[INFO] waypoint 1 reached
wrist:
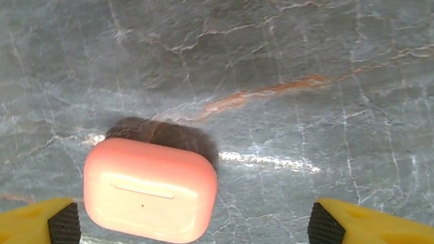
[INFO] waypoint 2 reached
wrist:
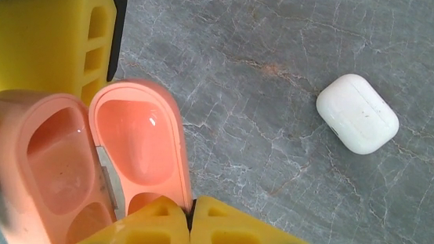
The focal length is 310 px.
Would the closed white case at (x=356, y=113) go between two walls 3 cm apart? no
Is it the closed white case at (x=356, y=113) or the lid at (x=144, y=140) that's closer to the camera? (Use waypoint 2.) The lid is in front.
